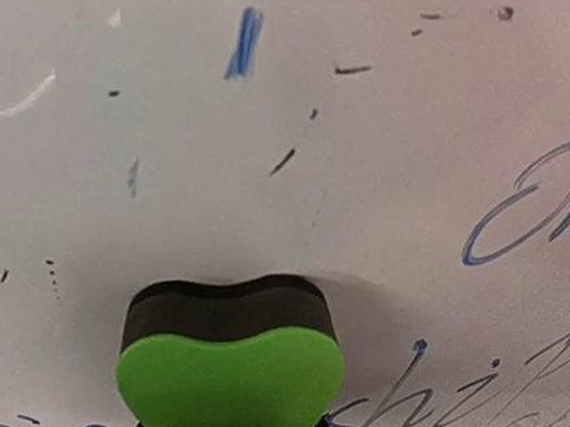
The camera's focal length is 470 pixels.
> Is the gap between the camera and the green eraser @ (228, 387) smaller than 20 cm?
Yes
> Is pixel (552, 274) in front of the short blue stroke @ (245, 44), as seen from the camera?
No
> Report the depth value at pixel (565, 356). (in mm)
Its depth is about 138 mm.
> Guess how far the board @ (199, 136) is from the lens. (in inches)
I'd say 2.6 in.
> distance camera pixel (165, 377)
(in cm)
Roughly 7.2 cm.
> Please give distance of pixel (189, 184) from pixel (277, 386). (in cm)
Best guess: 3.7 cm.
